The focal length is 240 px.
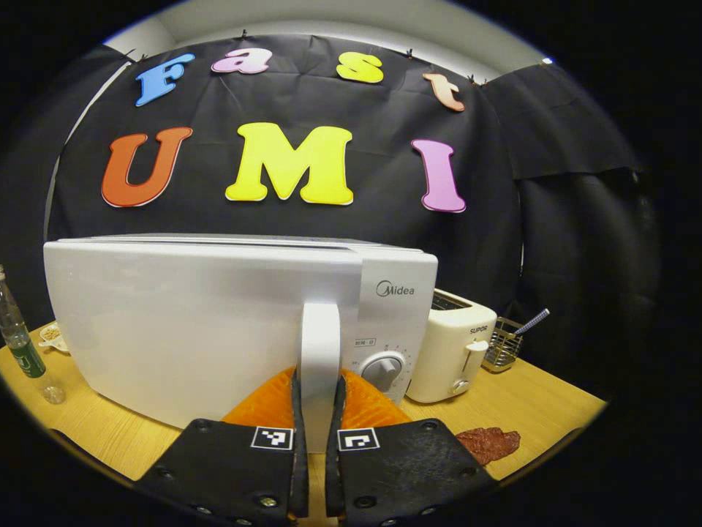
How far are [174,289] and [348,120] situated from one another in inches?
29.41

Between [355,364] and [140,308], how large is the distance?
17.2 cm

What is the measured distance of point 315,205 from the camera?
60.7cm

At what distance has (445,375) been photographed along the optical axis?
255 millimetres

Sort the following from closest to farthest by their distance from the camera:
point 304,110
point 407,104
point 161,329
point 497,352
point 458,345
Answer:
1. point 161,329
2. point 458,345
3. point 497,352
4. point 304,110
5. point 407,104

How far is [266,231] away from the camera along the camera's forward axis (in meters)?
0.57

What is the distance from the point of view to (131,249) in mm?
112

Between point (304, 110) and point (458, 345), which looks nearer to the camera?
point (458, 345)

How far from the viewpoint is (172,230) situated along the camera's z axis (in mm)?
489

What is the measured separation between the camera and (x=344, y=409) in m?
0.09

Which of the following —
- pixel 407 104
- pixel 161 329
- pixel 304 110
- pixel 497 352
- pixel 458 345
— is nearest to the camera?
pixel 161 329

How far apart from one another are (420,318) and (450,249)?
0.62 meters

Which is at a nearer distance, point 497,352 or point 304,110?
point 497,352

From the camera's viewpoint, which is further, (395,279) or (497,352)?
(497,352)

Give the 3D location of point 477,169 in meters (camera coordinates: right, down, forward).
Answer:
(0.500, -0.407, 0.743)

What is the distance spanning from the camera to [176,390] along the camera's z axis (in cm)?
12.7

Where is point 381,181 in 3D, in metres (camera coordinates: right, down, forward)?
(0.095, -0.272, 0.650)

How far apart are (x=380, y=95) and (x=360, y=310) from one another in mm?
889

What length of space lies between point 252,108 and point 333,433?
828 millimetres

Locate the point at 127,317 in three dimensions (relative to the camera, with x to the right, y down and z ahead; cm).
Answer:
(-16.8, 4.7, 11.2)

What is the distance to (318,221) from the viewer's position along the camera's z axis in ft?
2.00

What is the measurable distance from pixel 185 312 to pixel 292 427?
4.31 inches

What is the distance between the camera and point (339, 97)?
0.60m
